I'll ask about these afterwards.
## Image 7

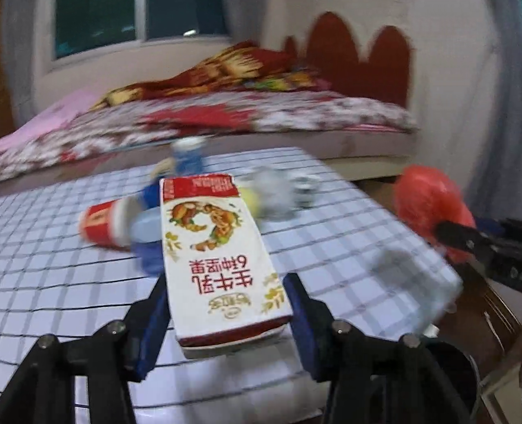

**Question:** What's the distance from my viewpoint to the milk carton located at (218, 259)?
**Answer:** 0.115 m

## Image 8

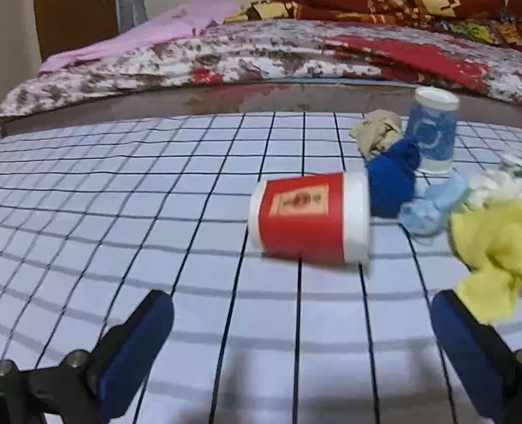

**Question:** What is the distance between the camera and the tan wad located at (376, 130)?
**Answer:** 0.311 m

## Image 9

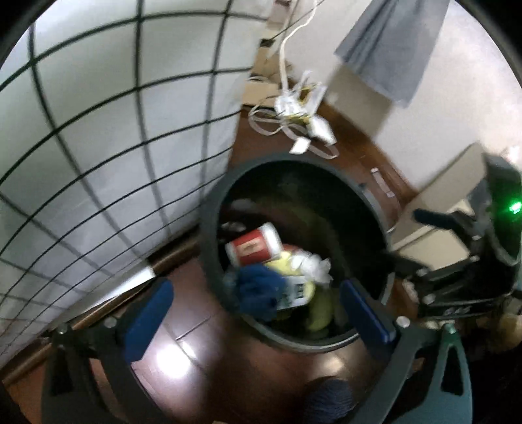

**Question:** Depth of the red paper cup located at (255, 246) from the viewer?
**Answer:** 0.322 m

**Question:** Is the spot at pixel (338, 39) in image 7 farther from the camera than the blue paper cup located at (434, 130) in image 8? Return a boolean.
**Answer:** true

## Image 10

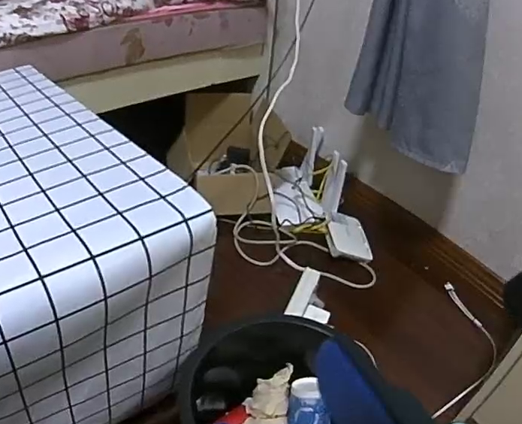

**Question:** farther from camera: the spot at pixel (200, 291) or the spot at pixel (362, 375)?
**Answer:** the spot at pixel (200, 291)

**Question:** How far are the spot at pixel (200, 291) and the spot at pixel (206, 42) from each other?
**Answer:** 0.787 m

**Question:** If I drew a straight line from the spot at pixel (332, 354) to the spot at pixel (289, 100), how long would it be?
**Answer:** 1.248 m

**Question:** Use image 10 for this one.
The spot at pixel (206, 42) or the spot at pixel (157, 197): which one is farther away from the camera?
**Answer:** the spot at pixel (206, 42)

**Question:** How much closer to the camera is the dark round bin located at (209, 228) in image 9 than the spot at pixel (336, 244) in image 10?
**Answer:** 0.858 m

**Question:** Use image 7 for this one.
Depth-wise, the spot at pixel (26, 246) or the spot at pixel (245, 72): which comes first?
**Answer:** the spot at pixel (26, 246)

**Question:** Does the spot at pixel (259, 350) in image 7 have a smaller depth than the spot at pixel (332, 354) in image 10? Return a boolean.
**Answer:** false

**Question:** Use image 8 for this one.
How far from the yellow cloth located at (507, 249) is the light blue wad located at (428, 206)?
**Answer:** 0.075 m

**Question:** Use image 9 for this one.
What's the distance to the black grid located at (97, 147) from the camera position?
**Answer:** 0.074 m

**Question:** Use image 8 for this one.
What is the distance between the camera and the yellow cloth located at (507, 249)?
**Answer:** 0.163 m

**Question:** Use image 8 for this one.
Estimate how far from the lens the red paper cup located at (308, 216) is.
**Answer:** 0.192 m

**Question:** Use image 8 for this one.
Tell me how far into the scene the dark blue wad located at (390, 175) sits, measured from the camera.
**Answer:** 0.239 m

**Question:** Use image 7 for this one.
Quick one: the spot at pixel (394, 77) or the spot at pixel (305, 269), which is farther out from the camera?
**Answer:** the spot at pixel (394, 77)

